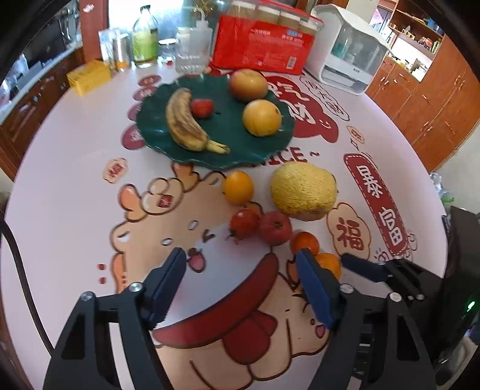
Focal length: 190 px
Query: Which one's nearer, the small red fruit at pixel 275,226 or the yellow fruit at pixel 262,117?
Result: The small red fruit is nearer.
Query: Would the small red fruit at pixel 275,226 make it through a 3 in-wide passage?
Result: Yes.
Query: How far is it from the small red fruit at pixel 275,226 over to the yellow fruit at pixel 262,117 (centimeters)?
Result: I get 14.4 cm.
